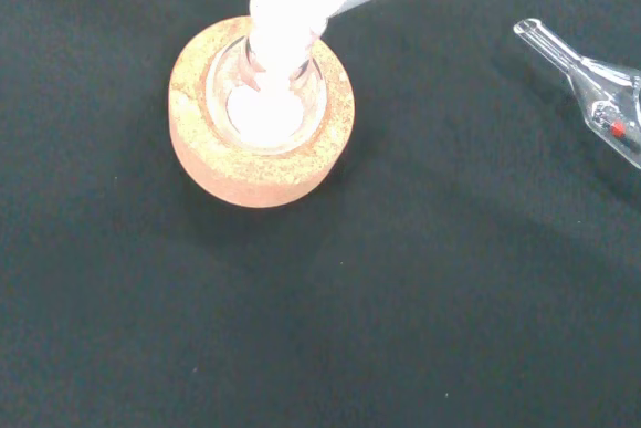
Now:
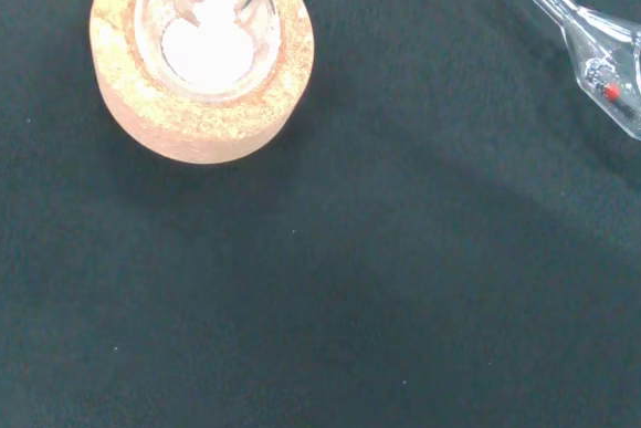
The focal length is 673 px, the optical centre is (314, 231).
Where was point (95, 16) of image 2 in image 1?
[173, 88]
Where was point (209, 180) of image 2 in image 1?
[267, 222]
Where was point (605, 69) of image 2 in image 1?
[609, 110]
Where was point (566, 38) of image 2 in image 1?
[572, 84]
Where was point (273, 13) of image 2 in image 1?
[320, 79]
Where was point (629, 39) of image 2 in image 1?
[629, 83]
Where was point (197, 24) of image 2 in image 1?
[258, 90]
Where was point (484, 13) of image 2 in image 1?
[498, 67]
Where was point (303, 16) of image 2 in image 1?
[344, 79]
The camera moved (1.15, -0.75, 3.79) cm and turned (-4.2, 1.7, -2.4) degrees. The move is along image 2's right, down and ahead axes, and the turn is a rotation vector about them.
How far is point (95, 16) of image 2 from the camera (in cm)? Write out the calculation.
Match in image 1: (173, 88)
Lens distortion: small
Without the rotation = (173, 88) rotated by (4.2, -1.7, 2.4) degrees = (156, 28)
Disparity in x = 156 − 95 = 61 px
Pixels from centre = 156 − 314 = -158 px
Depth = (focal length × move right − pixels from centre × move ahead) / disparity = (673 × 1.15 − (-158) × 3.79) / 61 = (773.95 − (-598.82)) / 61 = 1372.77 / 61 = 22.5 cm
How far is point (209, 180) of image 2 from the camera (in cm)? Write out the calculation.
Match in image 1: (267, 222)
Lens distortion: small
Without the rotation = (267, 222) rotated by (4.2, -1.7, 2.4) degrees = (248, 170)
Disparity in x = 248 − 209 = 39 px
Pixels from centre = 248 − 314 = -66 px
Depth = (focal length × move right − pixels from centre × move ahead) / disparity = (673 × 1.15 − (-66) × 3.79) / 39 = (773.95 − (-250.14)) / 39 = 1024.09 / 39 = 26.3 cm
